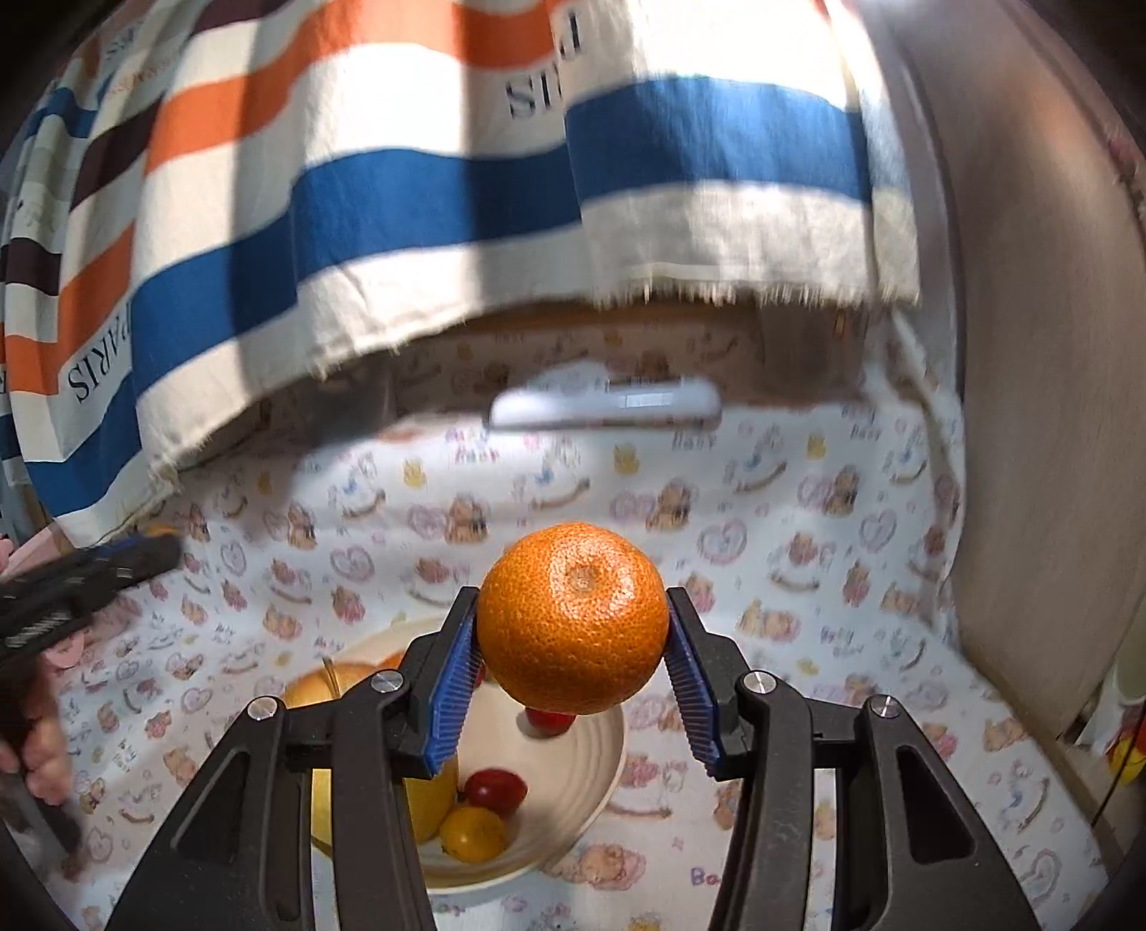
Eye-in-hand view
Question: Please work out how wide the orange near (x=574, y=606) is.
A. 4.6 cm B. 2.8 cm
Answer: A. 4.6 cm

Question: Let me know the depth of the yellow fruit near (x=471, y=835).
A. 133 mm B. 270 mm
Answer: A. 133 mm

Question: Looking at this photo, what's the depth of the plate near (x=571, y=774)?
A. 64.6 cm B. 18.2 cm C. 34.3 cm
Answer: B. 18.2 cm

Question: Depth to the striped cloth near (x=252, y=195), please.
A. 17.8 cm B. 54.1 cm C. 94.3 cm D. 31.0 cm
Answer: A. 17.8 cm

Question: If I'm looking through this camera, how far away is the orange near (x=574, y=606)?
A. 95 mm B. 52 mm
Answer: A. 95 mm

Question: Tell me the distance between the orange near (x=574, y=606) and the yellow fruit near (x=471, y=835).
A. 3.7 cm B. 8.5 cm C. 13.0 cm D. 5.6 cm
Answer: C. 13.0 cm

